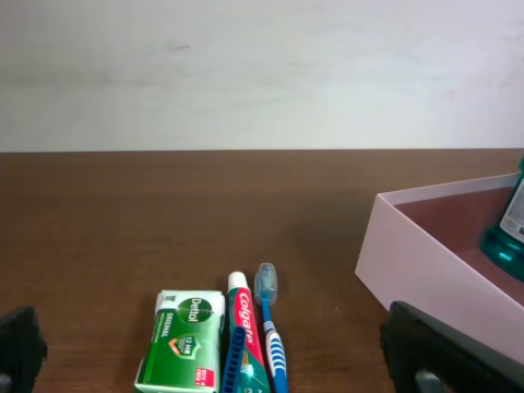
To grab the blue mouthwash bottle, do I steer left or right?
right
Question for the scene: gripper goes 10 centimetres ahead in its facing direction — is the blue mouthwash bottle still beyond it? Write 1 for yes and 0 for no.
1
